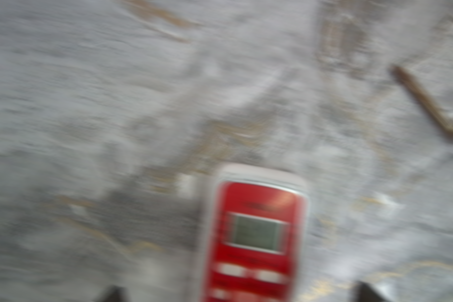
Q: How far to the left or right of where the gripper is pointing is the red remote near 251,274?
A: Right 0.8 centimeters
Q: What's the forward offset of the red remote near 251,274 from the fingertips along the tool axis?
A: 2.0 centimeters
